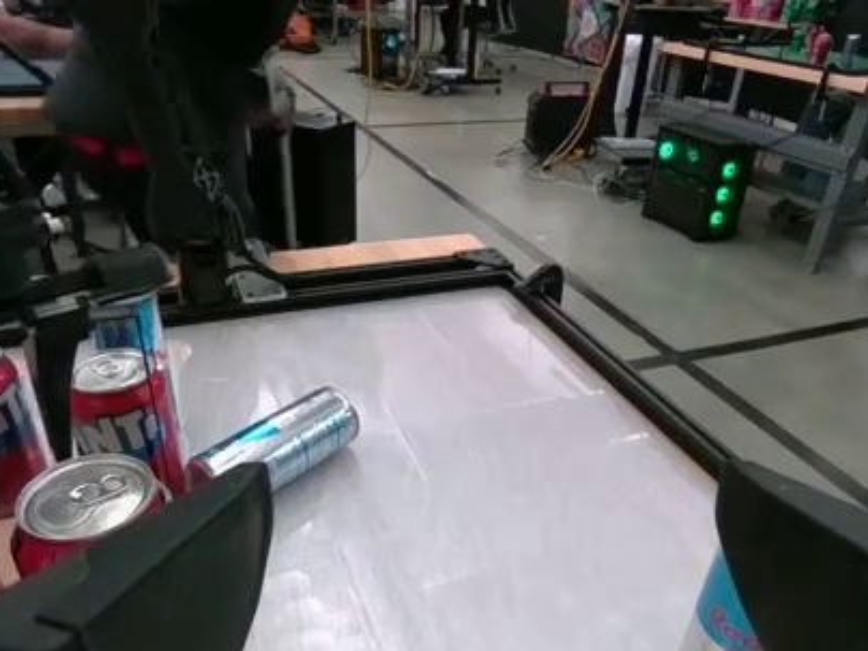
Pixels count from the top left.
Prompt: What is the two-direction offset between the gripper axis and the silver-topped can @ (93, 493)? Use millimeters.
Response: 152 mm to the left / 89 mm down

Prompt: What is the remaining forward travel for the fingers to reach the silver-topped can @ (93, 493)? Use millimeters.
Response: 160 mm

